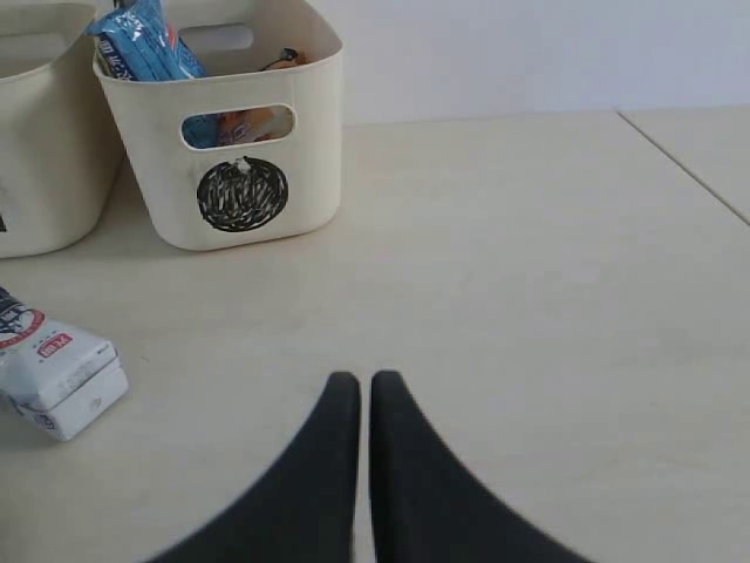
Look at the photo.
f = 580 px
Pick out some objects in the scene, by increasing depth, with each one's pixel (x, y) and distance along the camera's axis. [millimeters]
white plastic packet: [60, 377], 307 mm
blue snack bag: [135, 41], 413 mm
white storage bin: [208, 199], 433 mm
white storage bin: [61, 153], 436 mm

